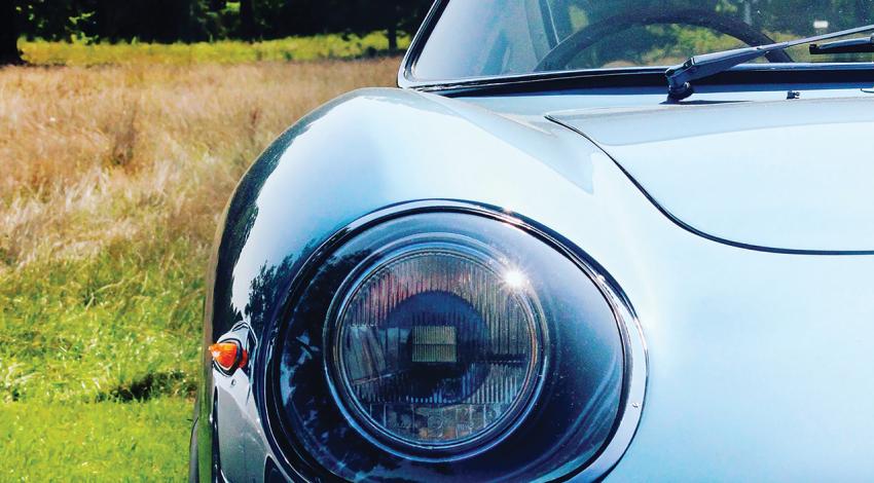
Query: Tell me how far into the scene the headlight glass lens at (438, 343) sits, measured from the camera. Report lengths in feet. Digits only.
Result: 4.6
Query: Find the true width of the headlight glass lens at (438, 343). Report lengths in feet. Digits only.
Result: 0.6
